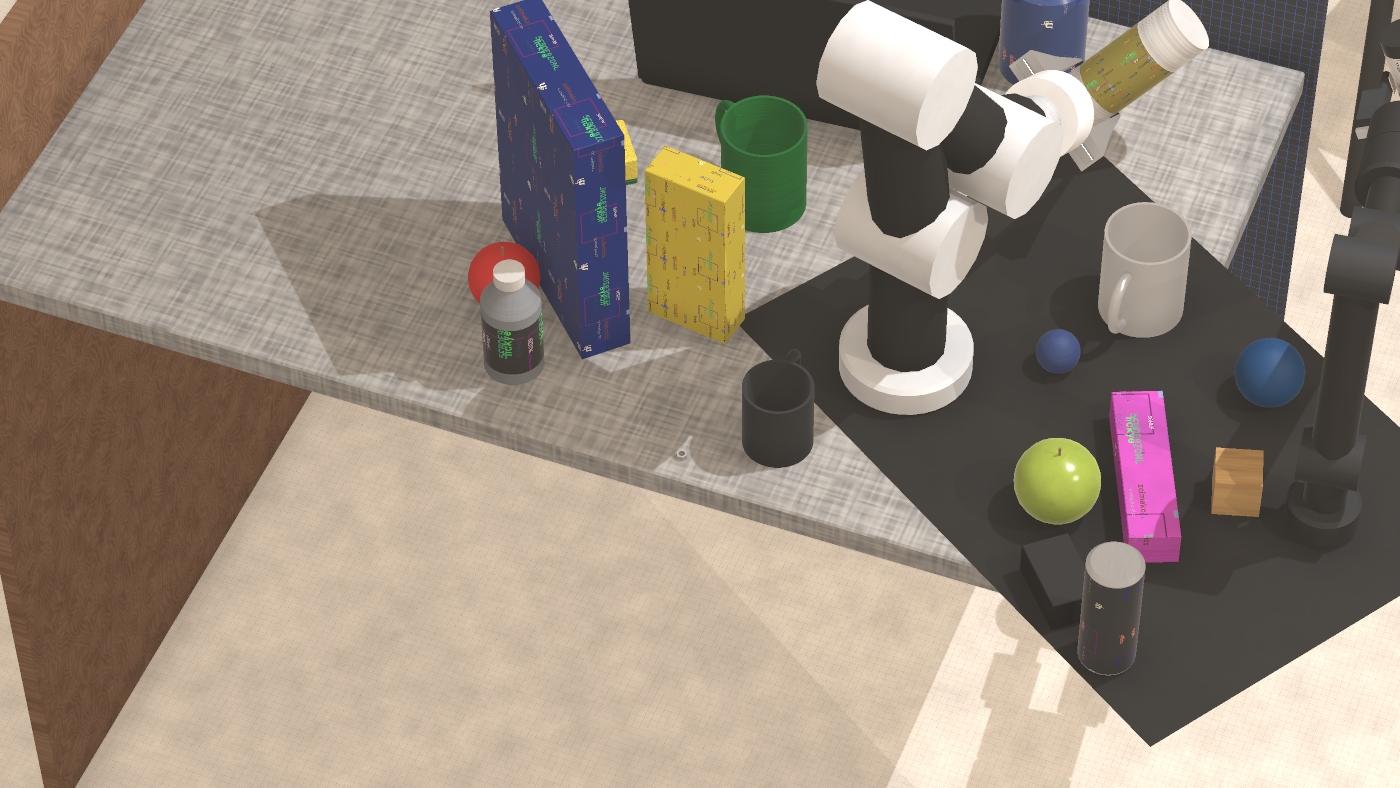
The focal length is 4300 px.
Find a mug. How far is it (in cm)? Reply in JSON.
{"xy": [1144, 269], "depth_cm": 409.9}
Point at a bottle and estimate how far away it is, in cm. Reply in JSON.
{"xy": [1141, 58], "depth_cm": 419.1}
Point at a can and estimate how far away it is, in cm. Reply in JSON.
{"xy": [1111, 608], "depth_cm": 382.1}
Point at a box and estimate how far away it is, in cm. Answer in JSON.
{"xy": [562, 175], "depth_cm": 400.7}
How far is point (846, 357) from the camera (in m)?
4.11
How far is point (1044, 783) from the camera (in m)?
4.91
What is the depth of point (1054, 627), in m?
3.93
